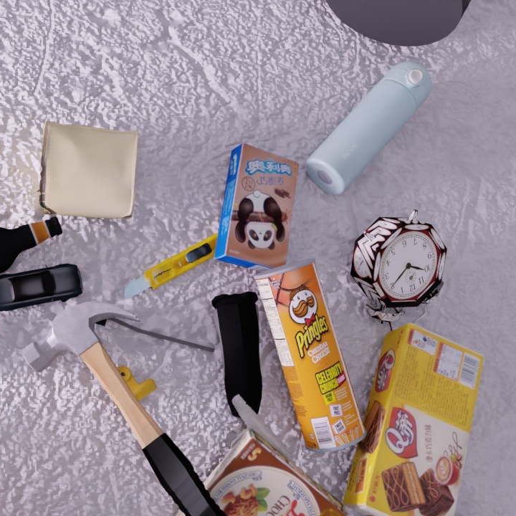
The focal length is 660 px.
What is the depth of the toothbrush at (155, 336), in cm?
80.6
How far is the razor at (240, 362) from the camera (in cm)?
79.6
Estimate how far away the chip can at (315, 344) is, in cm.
78.2
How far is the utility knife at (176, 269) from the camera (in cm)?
83.2
